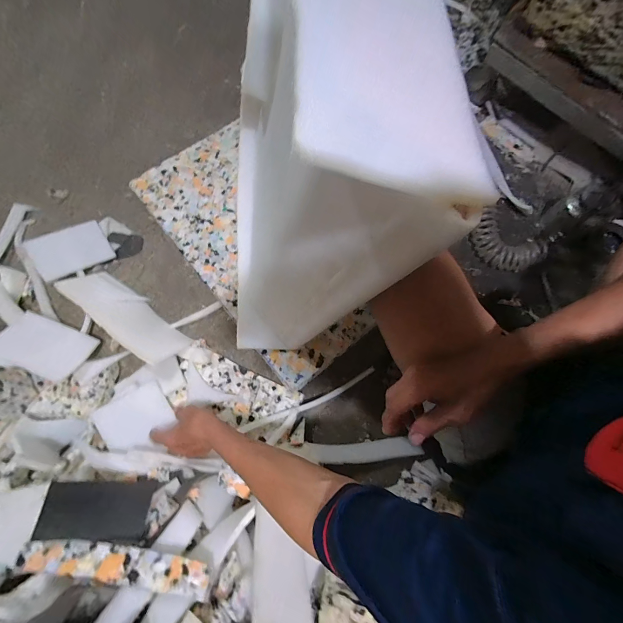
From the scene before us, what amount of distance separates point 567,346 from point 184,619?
0.562 metres

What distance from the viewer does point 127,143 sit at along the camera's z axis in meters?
0.844

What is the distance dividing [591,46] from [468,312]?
2.493 ft

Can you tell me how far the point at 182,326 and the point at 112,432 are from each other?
0.244m

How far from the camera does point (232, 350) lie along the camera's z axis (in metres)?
0.689

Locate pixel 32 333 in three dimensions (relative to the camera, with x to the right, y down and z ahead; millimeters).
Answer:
(-543, 43, 589)

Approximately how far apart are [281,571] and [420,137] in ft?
3.269

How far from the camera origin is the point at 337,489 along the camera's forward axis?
319 millimetres

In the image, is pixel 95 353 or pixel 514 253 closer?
pixel 95 353

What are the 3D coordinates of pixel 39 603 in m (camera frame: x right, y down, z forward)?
(-0.360, 0.387, 0.401)

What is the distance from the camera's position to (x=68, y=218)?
31.12 inches

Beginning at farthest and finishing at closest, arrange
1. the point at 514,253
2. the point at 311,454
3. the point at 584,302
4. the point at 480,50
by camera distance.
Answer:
the point at 480,50 → the point at 514,253 → the point at 311,454 → the point at 584,302

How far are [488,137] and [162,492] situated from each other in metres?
1.160

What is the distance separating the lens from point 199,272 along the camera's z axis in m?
0.708

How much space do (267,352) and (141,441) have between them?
27.7cm

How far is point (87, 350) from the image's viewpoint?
0.623 m

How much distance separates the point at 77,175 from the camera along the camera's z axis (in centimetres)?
81.1

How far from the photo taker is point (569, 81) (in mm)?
716

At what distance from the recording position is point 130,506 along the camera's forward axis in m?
0.452

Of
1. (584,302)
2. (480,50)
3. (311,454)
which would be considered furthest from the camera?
(480,50)

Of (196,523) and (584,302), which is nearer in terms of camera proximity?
(584,302)

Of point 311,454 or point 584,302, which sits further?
point 311,454

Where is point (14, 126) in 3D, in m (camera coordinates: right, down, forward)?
(-0.834, -0.518, 0.848)
